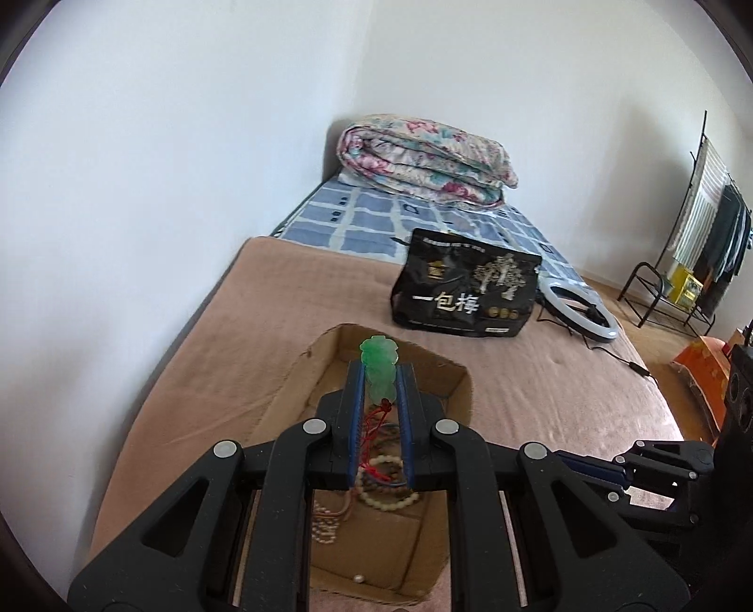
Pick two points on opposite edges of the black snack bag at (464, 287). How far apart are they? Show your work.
Real span ≈ 15.1 cm
Edges: (456, 334), (473, 239)
Apparent span = sqrt((473 - 456)^2 + (334 - 239)^2) = 97 px
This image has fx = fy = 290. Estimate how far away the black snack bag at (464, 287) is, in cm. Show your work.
Distance from the camera = focal length * real span / apparent span = 290 * 15.1 / 97 = 45.1 cm
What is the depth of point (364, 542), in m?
0.189
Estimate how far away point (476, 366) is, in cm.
40.7
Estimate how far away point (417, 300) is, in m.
0.424
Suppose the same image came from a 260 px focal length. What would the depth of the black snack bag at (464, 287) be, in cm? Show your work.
Distance from the camera = focal length * real span / apparent span = 260 * 15.1 / 97 = 40.5 cm
